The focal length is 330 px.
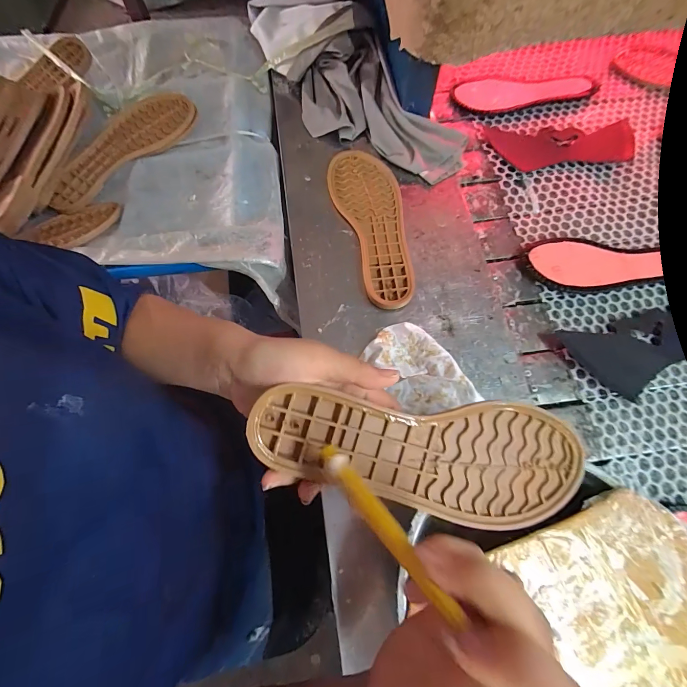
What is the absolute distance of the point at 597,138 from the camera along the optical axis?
50.2 cm

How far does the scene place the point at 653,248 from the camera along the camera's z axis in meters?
0.437

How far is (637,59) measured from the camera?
56.0 centimetres

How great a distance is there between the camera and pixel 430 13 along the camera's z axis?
1.138ft

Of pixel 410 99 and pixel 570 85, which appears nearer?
pixel 410 99

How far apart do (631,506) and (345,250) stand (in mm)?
367

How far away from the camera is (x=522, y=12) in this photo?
1.139 ft

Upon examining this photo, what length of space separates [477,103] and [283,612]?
0.779 meters

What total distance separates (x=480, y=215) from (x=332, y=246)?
0.222 meters

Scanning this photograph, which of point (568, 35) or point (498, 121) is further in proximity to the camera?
point (498, 121)

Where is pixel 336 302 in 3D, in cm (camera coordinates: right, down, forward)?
(-0.9, -4.9, 39.4)

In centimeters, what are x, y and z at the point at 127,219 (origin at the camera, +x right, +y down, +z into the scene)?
(-28.4, -16.3, 43.7)

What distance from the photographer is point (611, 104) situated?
531mm

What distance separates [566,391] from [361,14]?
58.7 centimetres

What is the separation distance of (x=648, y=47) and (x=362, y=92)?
0.512m

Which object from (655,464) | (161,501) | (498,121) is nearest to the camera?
(161,501)

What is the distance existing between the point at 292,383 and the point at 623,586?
0.928 feet

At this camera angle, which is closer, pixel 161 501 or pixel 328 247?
pixel 161 501

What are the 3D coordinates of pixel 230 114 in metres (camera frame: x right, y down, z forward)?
(-0.173, -0.349, 0.508)

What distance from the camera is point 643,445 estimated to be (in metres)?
0.362

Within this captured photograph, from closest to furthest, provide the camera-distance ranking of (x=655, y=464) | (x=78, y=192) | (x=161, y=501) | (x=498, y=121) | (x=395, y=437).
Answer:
(x=395, y=437) < (x=161, y=501) < (x=655, y=464) < (x=78, y=192) < (x=498, y=121)

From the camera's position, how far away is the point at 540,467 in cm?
24.4

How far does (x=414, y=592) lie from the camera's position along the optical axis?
6.32 inches
